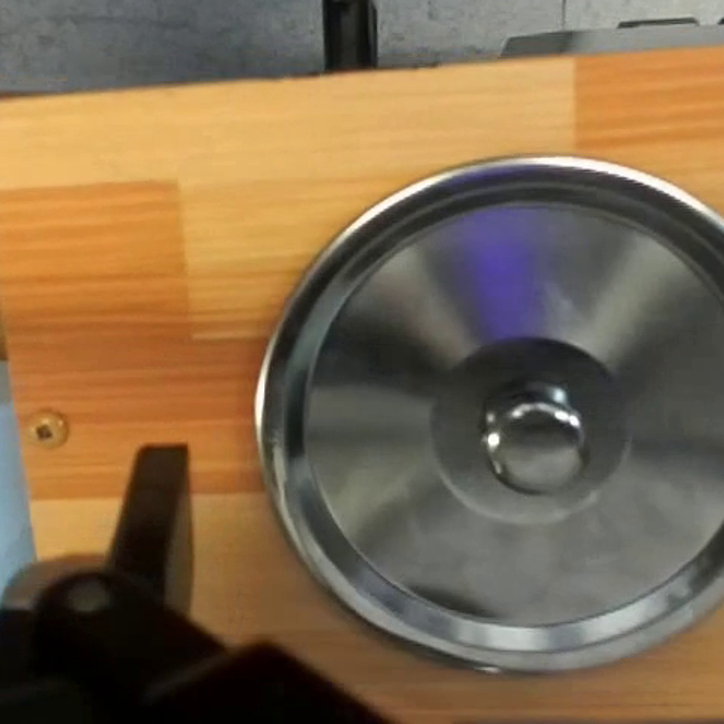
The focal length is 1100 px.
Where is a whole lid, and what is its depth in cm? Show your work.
Pixel: (398, 448)
Opposite edges: (498, 160), (567, 669)
Apparent size = sqrt((567 - 498)^2 + (669 - 160)^2) = 514 px
Physical size: about 9.6 cm
Depth = focal length * physical size / apparent size = 1100 * 9.6 / 514 = 20.5 cm
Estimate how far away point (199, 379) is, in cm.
20.5
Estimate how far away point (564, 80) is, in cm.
18.5
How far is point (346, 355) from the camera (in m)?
0.20
